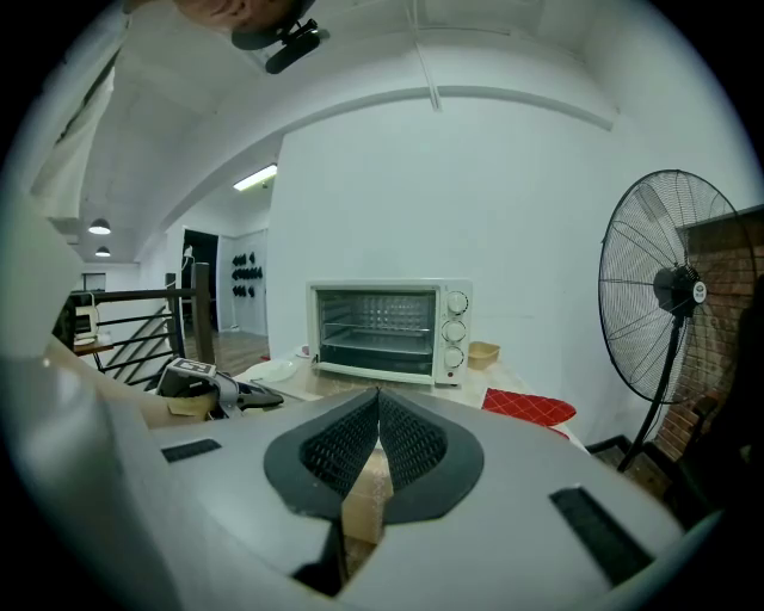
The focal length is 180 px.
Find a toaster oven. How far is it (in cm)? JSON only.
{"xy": [383, 329], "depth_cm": 65.7}
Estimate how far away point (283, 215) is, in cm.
91.3
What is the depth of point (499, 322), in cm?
67.1
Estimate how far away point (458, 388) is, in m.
0.403
